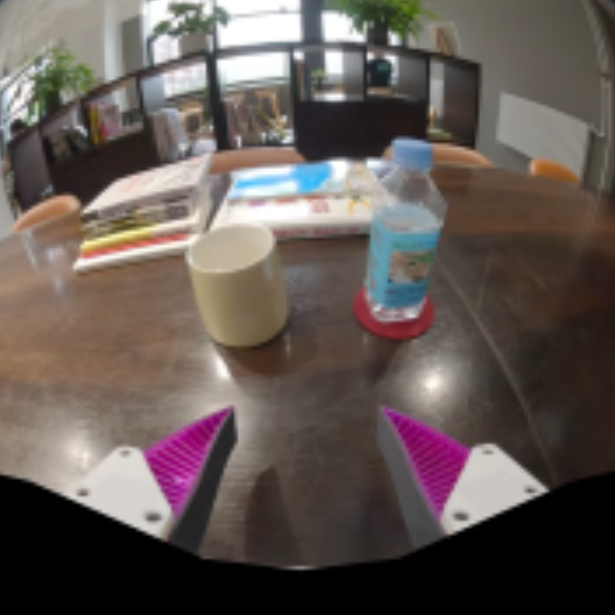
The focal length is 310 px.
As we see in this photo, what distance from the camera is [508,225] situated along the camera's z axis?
0.461 meters

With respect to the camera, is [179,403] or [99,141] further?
[99,141]

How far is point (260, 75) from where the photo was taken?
390.0cm

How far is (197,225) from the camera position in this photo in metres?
0.425

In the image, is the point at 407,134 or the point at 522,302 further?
the point at 407,134

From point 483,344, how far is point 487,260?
167 millimetres

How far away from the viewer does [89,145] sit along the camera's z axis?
3.851 ft

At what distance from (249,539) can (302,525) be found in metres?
0.038

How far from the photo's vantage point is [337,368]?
27.1 centimetres

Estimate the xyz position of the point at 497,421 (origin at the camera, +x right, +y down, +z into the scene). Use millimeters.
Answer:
(165, 101, 213)

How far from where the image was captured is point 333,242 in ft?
1.387

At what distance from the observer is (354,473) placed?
0.199 meters

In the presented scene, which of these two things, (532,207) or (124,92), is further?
(124,92)

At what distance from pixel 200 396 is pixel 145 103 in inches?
61.15

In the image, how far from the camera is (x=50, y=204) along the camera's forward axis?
692 mm

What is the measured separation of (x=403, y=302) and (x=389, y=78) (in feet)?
17.128

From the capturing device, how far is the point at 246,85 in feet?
12.850

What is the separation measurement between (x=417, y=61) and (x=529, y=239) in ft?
4.909

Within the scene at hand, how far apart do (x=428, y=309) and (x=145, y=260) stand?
396mm

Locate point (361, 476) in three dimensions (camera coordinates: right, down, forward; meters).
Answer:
(0.040, 0.124, 0.196)

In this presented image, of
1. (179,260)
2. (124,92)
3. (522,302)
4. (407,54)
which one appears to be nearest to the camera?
(522,302)

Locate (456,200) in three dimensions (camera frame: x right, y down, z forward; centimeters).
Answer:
(29.8, -20.9, 53.3)

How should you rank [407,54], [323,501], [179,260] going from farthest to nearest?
[407,54], [179,260], [323,501]
